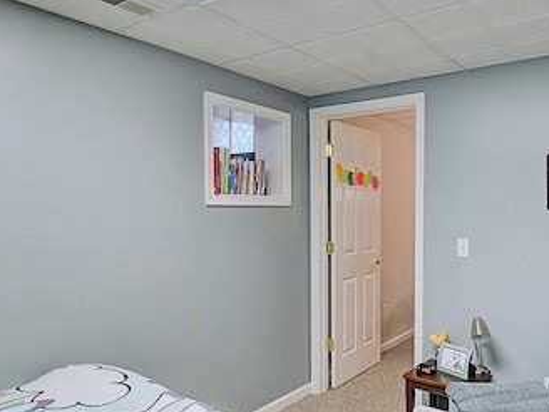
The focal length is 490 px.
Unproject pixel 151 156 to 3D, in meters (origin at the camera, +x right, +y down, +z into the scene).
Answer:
(-0.66, -0.27, 2.71)

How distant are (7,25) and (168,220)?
3.86 feet

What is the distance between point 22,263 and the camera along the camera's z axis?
2206 mm

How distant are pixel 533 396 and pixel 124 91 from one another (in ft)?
8.40

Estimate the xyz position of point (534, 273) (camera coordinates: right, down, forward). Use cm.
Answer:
(156, 41, 277)

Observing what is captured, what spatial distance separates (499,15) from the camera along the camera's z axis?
213 centimetres

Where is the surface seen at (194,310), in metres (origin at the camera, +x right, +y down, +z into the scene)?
(-0.46, 0.62, 2.92)

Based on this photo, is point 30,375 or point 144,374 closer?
point 30,375

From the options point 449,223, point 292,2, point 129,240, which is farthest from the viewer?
point 449,223

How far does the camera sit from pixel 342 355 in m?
3.93

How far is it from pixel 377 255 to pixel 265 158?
152 cm

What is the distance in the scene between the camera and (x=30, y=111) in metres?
2.24

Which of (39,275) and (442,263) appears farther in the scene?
(442,263)

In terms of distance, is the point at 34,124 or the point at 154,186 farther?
the point at 154,186

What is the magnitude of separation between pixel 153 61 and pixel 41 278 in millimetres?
1260

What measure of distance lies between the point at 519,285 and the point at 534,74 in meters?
1.27

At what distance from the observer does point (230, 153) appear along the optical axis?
10.6 feet

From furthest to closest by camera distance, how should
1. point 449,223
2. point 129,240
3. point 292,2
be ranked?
point 449,223 > point 129,240 > point 292,2

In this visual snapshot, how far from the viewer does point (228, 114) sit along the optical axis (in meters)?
3.31

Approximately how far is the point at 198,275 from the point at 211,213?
0.38 m

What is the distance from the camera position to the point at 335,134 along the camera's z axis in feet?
12.5

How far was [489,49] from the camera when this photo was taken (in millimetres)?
2588

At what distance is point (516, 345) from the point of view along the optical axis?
283 centimetres
